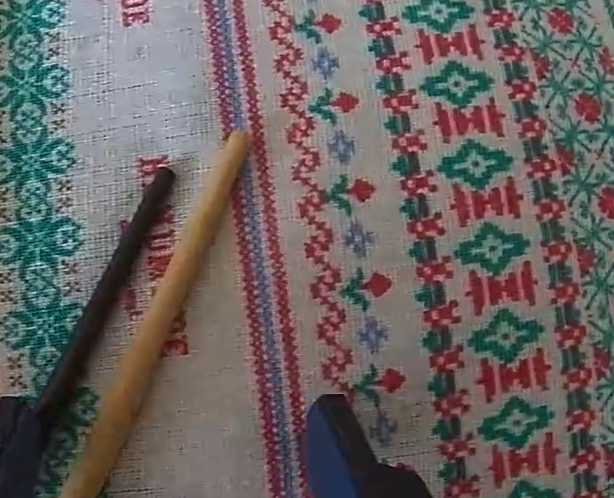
Q1. Determine whether the spot at (446, 450) is positioned at a distance of less than 30 cm from the camera. Return JSON.
A1. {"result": true}

Q2. How far into the scene is the spot at (483, 349), counting from the camera? (in cm) Return JSON.
A2. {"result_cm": 13.1}

Q3. how far away is the patterned tablecloth at pixel (492, 78) from the camera in this shot
(in cm) Return JSON.
A3. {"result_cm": 14.0}

Q4. Depth of the wooden chopstick at pixel (115, 411) from the viewer? (in cm) Return JSON.
A4. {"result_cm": 11.8}

Q5. Measure how far the black chopstick at pixel (106, 296) and the patterned tablecloth at pixel (492, 78) are from each other. (in cm) Return JSON.
A5. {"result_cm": 9.7}

